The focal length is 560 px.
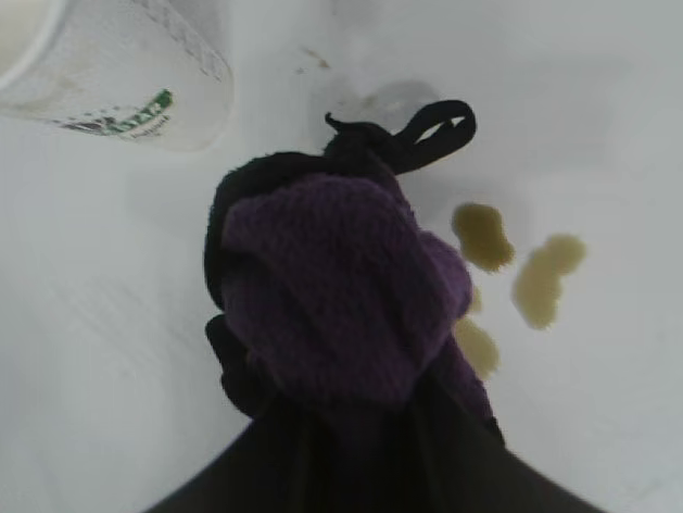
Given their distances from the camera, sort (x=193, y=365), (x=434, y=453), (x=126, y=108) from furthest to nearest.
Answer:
(x=193, y=365), (x=126, y=108), (x=434, y=453)

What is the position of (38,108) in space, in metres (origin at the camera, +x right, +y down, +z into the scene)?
(-0.098, -0.048, 0.182)

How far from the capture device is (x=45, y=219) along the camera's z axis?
299 mm

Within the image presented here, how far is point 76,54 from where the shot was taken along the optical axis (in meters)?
0.172

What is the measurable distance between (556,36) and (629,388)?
0.469ft

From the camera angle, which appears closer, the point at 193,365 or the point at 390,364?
the point at 390,364

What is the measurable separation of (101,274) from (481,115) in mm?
200

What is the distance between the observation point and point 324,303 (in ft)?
0.297

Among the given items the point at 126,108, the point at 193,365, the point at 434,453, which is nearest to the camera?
the point at 434,453

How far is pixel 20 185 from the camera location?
1.002 ft

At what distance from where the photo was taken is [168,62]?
0.213 m

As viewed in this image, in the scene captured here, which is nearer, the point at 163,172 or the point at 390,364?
the point at 390,364

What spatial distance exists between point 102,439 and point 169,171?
0.135 meters

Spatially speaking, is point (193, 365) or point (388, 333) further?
point (193, 365)

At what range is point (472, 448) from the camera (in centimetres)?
7.9

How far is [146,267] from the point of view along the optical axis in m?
0.279

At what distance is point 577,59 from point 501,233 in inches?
3.02

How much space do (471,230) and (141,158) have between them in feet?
0.556

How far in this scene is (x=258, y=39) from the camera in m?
0.269

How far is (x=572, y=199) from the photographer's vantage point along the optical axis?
0.727 feet

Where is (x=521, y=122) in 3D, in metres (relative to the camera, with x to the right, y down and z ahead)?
(0.075, -0.056, 0.230)

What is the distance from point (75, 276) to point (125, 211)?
0.043 meters

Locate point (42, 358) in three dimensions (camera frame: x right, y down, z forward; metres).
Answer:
(-0.153, 0.052, 0.291)
